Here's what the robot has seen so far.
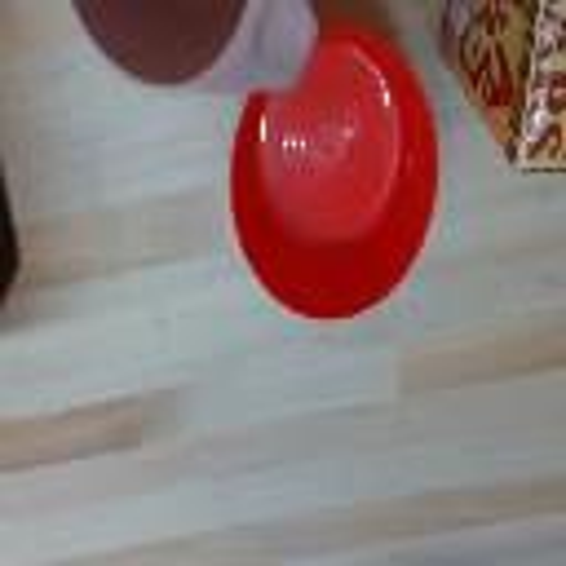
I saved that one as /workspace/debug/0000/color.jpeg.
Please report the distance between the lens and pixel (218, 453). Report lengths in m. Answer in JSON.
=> {"result_m": 0.399}
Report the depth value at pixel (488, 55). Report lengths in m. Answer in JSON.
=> {"result_m": 0.239}
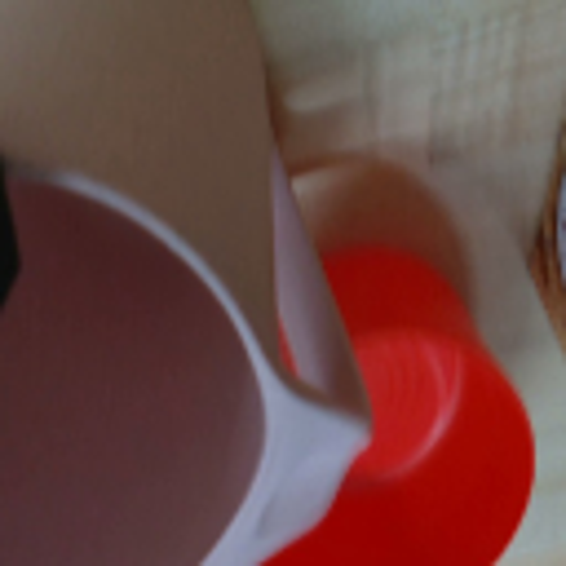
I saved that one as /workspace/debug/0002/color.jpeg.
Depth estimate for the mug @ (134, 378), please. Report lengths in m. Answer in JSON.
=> {"result_m": 0.137}
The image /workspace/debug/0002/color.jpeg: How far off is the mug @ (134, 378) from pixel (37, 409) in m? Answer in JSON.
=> {"result_m": 0.023}
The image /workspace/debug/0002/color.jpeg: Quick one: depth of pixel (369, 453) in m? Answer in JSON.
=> {"result_m": 0.237}
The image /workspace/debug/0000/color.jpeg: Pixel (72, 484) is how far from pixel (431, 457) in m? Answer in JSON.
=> {"result_m": 0.265}
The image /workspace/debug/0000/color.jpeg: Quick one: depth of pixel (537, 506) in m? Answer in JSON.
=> {"result_m": 0.418}
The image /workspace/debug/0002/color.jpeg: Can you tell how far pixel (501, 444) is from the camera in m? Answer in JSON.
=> {"result_m": 0.203}
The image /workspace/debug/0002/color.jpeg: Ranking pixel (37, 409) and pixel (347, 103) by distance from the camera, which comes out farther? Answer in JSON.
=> {"result": "pixel (347, 103)"}
